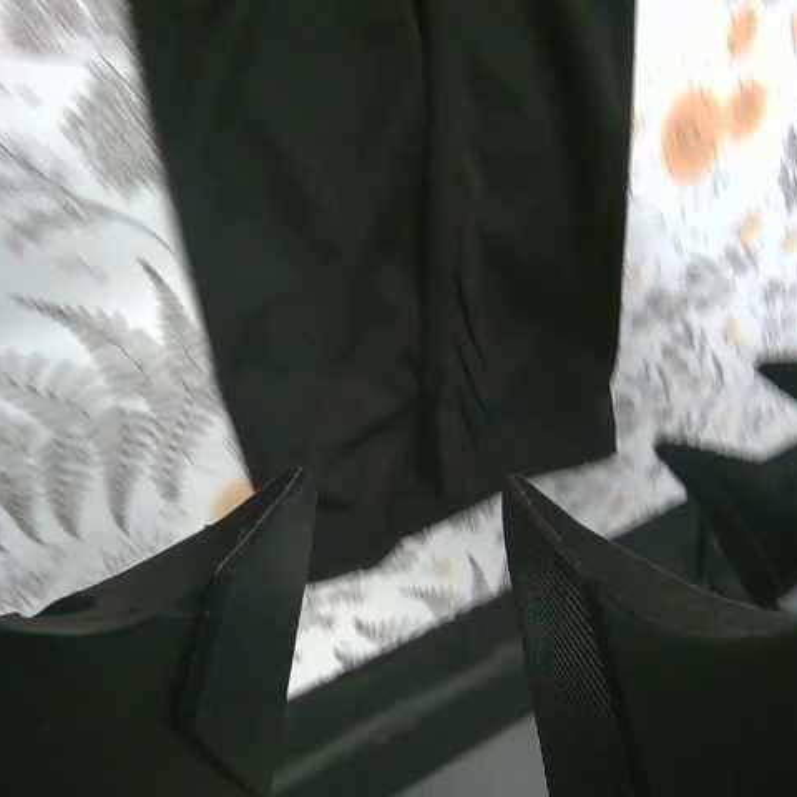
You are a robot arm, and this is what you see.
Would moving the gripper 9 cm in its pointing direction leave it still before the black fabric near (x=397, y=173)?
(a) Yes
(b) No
a
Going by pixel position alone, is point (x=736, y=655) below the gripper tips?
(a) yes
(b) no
a
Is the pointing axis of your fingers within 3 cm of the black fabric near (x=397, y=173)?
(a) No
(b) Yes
b
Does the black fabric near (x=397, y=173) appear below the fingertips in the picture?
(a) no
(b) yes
a
